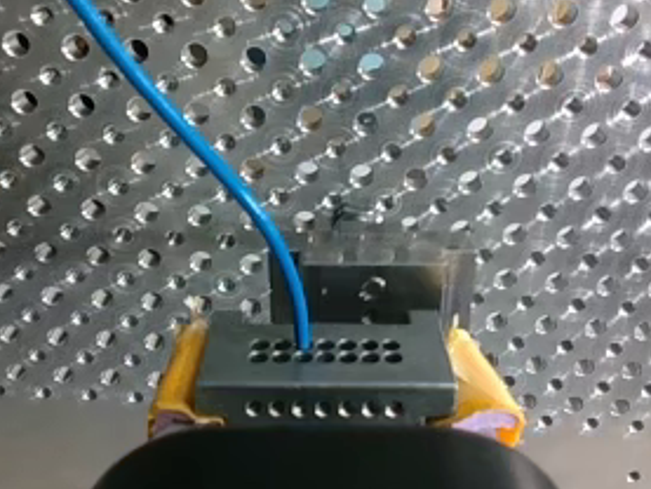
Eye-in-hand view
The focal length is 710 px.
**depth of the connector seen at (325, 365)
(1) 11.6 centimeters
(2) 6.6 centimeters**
1

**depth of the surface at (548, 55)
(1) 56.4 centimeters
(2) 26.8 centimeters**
2

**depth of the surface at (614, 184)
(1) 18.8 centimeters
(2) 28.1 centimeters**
2

